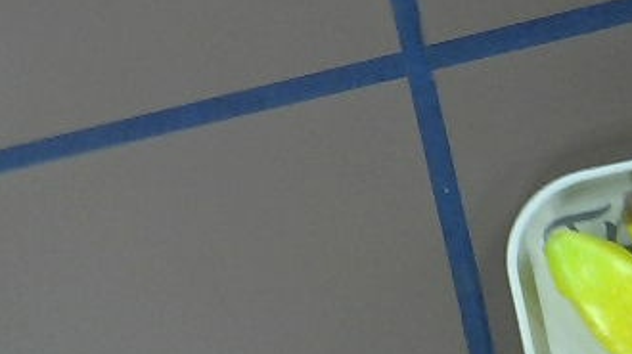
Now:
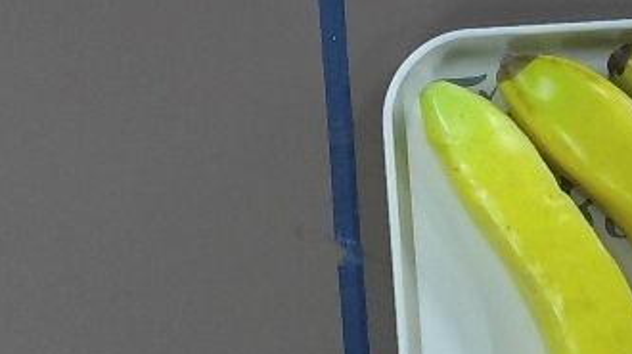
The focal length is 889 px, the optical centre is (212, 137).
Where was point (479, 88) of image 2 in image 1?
[605, 220]
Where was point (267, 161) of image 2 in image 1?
[397, 319]
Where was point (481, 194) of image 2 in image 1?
[620, 344]
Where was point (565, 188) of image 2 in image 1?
out of view
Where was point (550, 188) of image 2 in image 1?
out of view
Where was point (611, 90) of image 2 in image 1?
out of view
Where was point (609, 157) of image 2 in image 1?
out of view
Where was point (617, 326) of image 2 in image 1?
out of view
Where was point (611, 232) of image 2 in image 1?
out of view
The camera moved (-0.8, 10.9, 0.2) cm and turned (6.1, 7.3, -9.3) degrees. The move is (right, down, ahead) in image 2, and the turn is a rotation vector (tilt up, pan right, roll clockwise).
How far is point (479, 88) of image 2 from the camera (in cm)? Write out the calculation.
Match in image 1: (605, 220)
Lens distortion: small
Corrected for the turn = (605, 220) rotated by (-6.1, -7.3, 9.3) degrees = (457, 363)
Disparity in y = 363 - 88 = 275 px
Pixels from centre = 363 - 137 = 226 px
Depth = (focal length × move down - pixels from centre × move ahead) / disparity = (889 × 10.9 - 226 × 0.2) / 275 = (9690.1 - 45.2) / 275 = 9644.9 / 275 = 35.1 cm
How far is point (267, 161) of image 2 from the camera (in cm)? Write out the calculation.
Match in image 1: (397, 319)
Lens distortion: small
Corrected for the turn = (397, 319) rotated by (-6.1, -7.3, 9.3) degrees = (246, 435)
Disparity in y = 435 - 161 = 274 px
Pixels from centre = 435 - 137 = 298 px
Depth = (focal length × move down - pixels from centre × move ahead) / disparity = (889 × 10.9 - 298 × 0.2) / 274 = (9690.1 - 59.6) / 274 = 9630.5 / 274 = 35.1 cm
